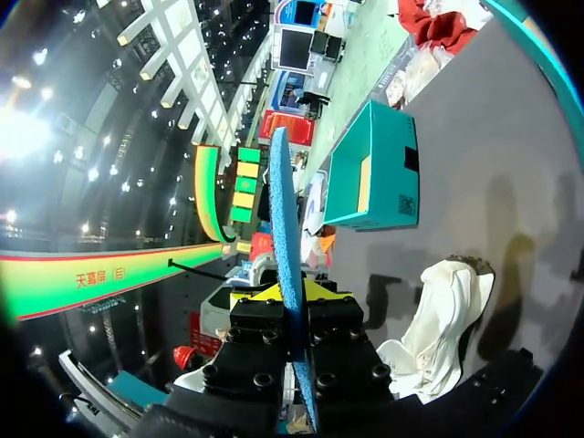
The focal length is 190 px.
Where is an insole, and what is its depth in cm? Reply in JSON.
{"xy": [284, 228], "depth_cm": 8.7}
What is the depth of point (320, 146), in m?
5.956
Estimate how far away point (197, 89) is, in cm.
555.8
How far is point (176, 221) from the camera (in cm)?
700.4
